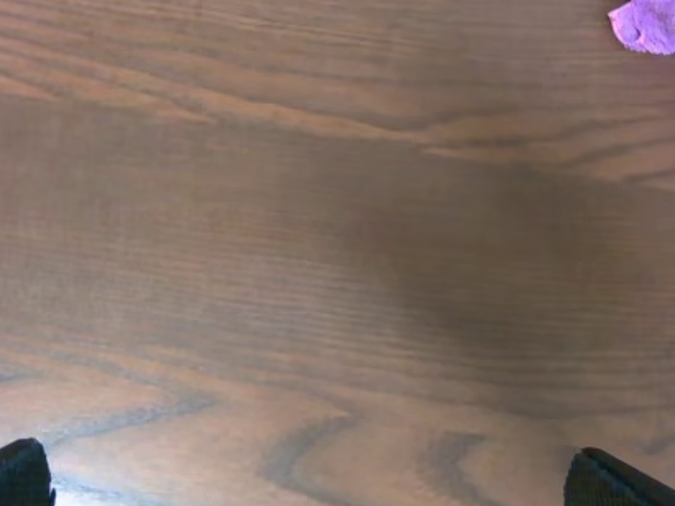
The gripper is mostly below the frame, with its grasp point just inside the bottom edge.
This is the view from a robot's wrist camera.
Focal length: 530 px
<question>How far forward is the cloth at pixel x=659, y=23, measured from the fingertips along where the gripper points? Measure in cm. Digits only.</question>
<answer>35.5</answer>
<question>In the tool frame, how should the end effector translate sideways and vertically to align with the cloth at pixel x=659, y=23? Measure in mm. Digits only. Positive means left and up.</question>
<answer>(-254, 89)</answer>
